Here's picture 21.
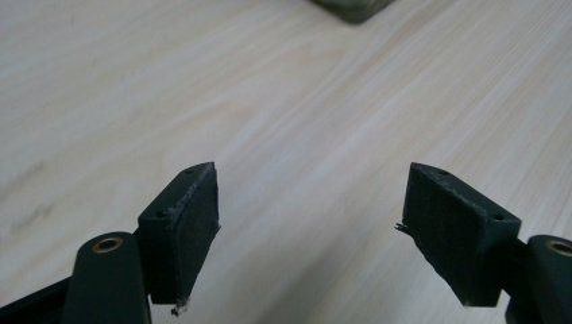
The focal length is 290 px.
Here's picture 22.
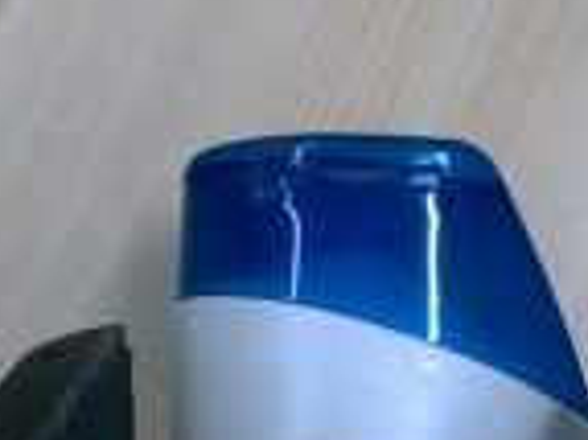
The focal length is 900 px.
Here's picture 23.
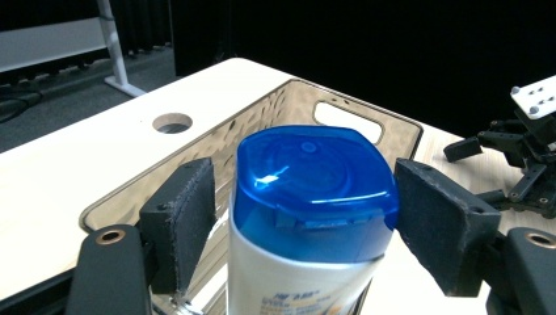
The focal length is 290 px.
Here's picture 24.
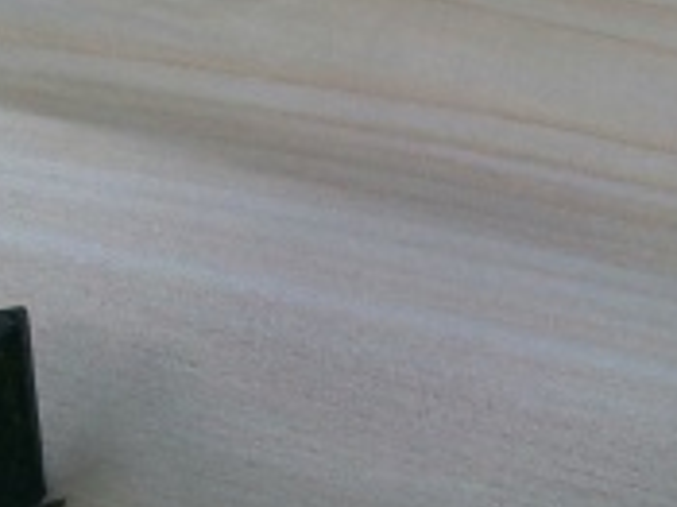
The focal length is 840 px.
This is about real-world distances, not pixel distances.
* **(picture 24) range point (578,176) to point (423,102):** 2.5 cm
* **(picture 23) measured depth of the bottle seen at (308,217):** 8.2 cm
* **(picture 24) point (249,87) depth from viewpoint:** 12.5 cm
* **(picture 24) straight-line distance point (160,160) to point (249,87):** 1.7 cm
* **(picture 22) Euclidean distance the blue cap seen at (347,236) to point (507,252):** 2.0 cm
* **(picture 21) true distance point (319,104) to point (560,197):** 13.6 cm
